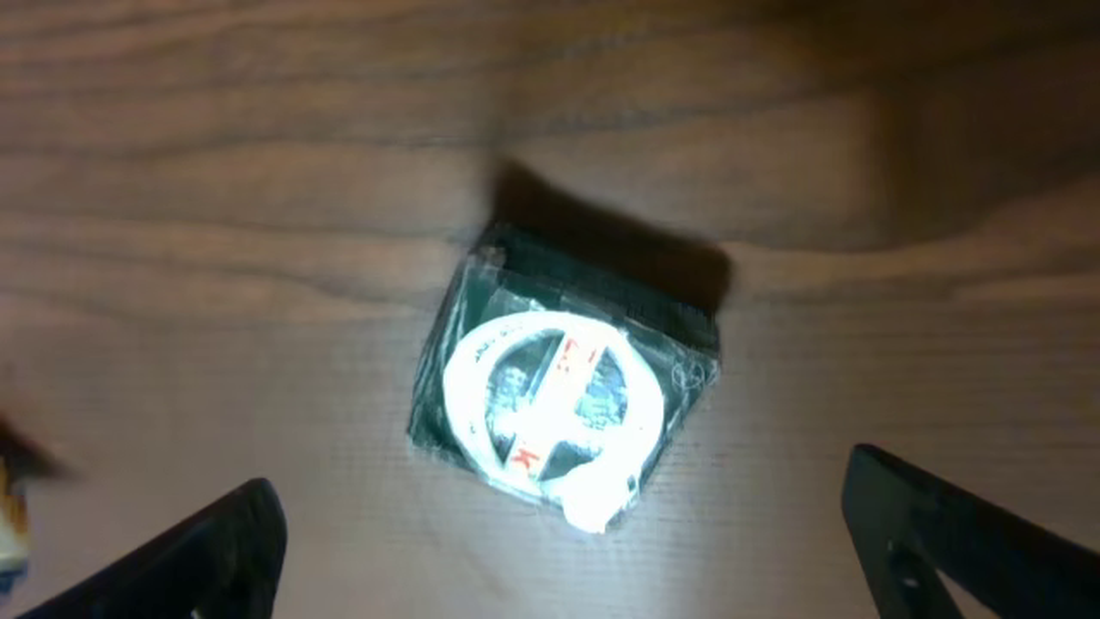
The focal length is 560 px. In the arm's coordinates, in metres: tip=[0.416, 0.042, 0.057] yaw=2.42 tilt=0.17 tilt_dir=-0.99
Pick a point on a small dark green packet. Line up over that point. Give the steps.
Small dark green packet: pixel (568, 372)
Spot straight below the gripper: (574, 385)
Offset right in the picture: about -0.002 m
Offset up in the picture: about 0.004 m
Picture right, in the arm's axes = (cos(yaw), sin(yaw)) = (cos(2.42), sin(2.42)) = (-0.751, 0.661)
Picture up, in the arm's axes = (-sin(yaw), cos(yaw)) = (-0.661, -0.751)
Move = offset right * picture right + offset up * picture up = -0.002 * (-0.751, 0.661) + 0.004 * (-0.661, -0.751) = (-0.001, -0.004) m
New position = tip + move = (0.416, 0.042) + (-0.001, -0.004) = (0.415, 0.038) m
Length of the move = sqrt((-0.001)^2 + (-0.004)^2) = 0.004 m
Already lined up (within 0.02 m)? 0.004 < 0.02, so yes
